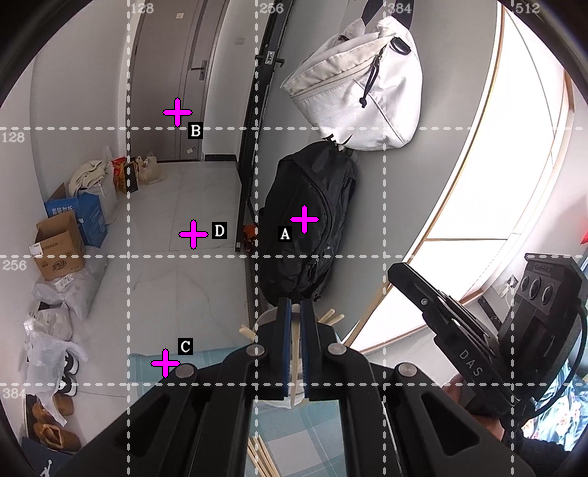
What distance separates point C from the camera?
0.346m

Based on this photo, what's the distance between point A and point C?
0.407m

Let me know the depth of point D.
1.270m

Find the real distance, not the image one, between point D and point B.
1.468m

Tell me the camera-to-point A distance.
0.466m

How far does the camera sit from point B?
1.727m

